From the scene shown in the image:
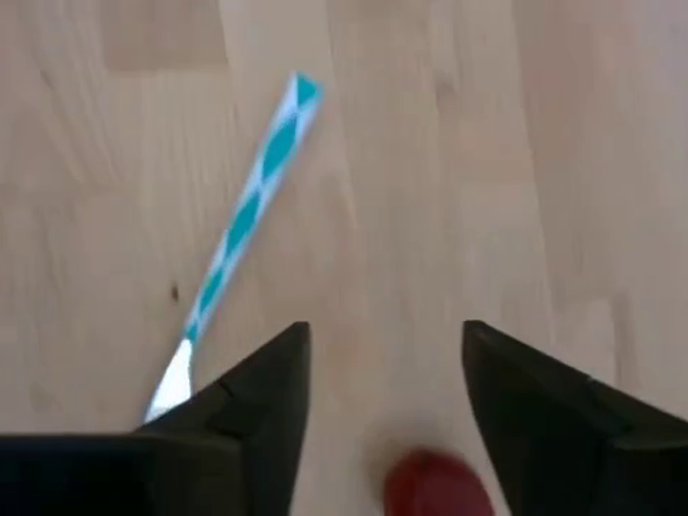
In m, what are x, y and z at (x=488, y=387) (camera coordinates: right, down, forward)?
(0.028, 0.025, 0.090)

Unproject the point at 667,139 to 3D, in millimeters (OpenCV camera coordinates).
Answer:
(178, -65, 254)

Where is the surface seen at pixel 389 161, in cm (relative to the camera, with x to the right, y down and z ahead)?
(2.1, -4.5, 21.7)

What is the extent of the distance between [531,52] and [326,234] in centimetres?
14.3

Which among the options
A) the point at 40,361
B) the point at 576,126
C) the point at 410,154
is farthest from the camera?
the point at 576,126

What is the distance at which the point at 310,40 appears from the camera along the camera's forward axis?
0.210 meters

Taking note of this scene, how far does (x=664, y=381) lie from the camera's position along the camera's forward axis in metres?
0.248

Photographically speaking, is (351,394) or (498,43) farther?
(498,43)

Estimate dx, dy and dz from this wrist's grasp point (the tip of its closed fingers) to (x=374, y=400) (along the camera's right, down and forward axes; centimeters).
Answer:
(0.4, 4.6, 10.2)

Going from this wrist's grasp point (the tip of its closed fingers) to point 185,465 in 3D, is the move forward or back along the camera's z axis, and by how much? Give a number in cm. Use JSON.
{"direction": "back", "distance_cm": 6.8}

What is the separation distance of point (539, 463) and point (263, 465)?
43 millimetres

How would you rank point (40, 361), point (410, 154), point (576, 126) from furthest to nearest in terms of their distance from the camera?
point (576, 126)
point (410, 154)
point (40, 361)

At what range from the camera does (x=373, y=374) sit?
0.694ft

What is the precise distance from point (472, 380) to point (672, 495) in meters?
0.052

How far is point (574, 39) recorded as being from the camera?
0.794 feet

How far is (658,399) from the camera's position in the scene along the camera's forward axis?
0.247 m

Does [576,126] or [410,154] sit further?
[576,126]

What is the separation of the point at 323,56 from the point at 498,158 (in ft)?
0.320

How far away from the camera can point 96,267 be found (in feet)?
0.612

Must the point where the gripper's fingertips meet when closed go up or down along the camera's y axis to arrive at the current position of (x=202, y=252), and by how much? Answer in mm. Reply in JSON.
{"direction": "up", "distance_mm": 21}

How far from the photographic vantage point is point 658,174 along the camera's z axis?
0.252 metres

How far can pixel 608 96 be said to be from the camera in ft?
0.807

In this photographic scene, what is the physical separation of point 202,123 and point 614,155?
210 millimetres

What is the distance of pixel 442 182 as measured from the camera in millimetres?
223

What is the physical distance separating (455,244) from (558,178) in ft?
0.222

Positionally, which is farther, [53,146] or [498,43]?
[498,43]

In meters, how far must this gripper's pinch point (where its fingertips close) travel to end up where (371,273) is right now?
0.105
